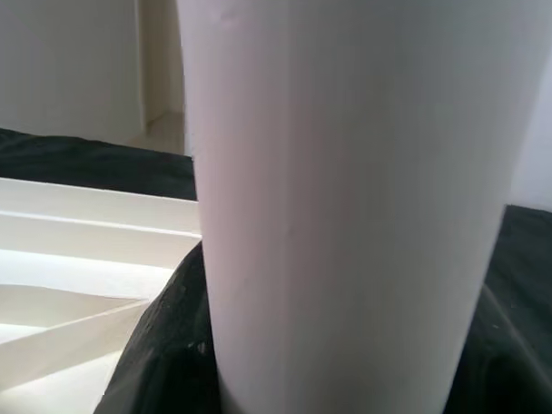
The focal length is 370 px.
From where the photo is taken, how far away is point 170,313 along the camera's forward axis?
6.3cm

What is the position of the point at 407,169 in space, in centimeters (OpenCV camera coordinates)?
(1.8, -0.5, 5.0)

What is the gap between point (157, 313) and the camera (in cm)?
6.4

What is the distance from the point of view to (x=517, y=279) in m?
0.334

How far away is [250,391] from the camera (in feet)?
0.198

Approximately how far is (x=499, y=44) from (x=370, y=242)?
0.031 meters

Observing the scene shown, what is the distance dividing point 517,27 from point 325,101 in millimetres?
25

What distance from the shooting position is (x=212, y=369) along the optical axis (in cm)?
6.1

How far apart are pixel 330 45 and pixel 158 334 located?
51 millimetres

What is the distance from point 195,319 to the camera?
0.061m

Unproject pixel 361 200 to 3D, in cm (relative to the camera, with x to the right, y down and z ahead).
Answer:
(1.2, -0.1, 5.2)

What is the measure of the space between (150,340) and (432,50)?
0.059 meters

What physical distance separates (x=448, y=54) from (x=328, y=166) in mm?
20

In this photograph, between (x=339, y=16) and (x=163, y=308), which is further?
(x=163, y=308)

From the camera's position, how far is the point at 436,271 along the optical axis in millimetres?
58

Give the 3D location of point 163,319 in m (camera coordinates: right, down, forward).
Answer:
(-0.019, 0.019, 0.062)

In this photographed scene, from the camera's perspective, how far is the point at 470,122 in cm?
4.9

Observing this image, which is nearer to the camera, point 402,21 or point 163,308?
point 402,21

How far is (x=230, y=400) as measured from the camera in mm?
63

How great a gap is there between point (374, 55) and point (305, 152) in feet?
0.049
